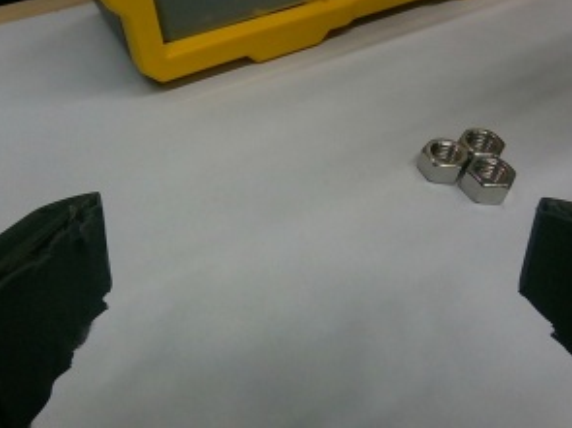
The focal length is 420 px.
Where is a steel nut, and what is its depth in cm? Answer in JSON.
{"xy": [487, 179], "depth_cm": 19.3}
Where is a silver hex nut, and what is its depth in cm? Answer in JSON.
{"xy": [485, 144], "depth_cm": 21.0}
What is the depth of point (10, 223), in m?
0.197
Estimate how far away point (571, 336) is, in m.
0.079
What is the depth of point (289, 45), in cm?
28.9
